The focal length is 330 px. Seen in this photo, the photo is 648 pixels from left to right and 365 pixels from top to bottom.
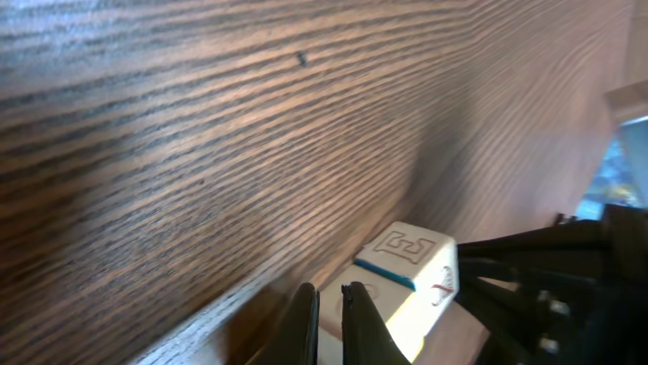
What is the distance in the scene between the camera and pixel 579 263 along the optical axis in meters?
0.13

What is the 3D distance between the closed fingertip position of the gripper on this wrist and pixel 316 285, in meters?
0.03

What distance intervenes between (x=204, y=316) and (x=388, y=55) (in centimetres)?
11.4

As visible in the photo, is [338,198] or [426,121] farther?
[426,121]

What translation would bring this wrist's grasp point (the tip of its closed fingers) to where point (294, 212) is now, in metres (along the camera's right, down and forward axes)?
(-0.010, -0.024, 0.016)

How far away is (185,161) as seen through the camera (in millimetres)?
83

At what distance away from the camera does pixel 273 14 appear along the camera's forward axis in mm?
93

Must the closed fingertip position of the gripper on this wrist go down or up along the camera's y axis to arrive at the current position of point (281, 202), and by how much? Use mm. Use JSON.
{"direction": "up", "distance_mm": 28}

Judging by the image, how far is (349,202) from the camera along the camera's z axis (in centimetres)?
13.0

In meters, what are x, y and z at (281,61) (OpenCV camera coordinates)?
(-0.013, -0.036, 0.098)

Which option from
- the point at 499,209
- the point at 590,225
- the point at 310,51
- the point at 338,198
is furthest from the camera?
the point at 499,209

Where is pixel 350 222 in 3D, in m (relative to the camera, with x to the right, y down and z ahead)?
(0.010, 0.016, 0.133)

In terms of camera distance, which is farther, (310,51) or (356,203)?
(356,203)

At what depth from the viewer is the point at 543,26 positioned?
256 mm

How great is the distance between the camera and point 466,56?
0.580 ft

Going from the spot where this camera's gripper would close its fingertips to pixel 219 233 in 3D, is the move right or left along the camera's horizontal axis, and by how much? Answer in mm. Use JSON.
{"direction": "left", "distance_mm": 29}

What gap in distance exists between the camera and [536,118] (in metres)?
0.28

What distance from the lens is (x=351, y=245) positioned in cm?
13.6

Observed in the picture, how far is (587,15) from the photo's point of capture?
1.139 ft

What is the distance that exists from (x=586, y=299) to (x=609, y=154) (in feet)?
2.31

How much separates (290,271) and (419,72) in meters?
0.10

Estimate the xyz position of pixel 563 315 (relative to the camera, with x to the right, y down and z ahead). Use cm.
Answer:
(10.0, 5.5, 13.6)

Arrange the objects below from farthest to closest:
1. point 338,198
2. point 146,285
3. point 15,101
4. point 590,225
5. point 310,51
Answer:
point 590,225
point 338,198
point 310,51
point 146,285
point 15,101

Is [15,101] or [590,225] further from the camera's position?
[590,225]

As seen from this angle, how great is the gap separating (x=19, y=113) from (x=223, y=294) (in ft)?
0.21

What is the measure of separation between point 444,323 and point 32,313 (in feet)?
0.71

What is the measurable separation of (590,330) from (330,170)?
0.392 ft
